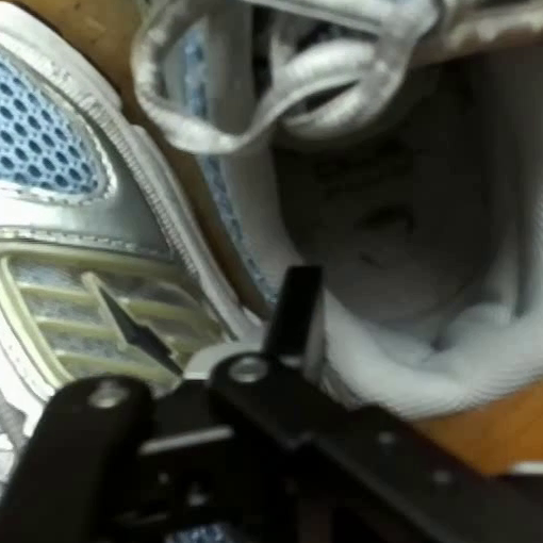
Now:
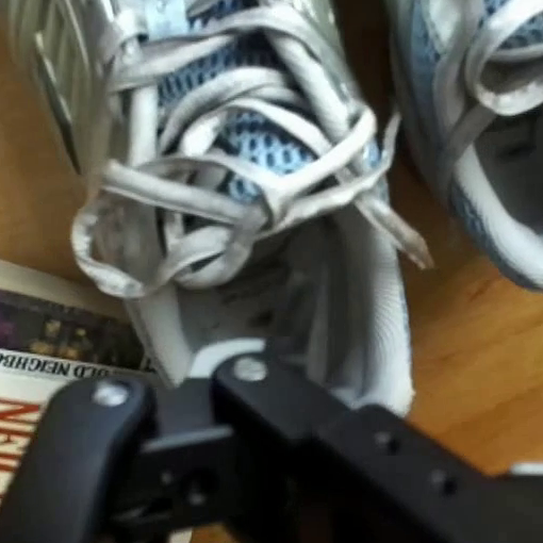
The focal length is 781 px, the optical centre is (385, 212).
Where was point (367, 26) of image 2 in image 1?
hidden
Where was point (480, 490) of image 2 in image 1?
on the gripper
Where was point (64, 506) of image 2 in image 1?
on the gripper
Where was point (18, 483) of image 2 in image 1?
on the gripper
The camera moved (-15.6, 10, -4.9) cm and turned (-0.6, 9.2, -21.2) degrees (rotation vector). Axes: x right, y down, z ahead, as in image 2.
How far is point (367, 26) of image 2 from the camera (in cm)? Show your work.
Match in image 1: hidden, so can't triangulate
Estimated depth ≈ 28.9 cm
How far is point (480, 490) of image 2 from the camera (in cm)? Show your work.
Match in image 1: it moves with the camera, so can't triangulate
Estimated depth ≈ 8.3 cm
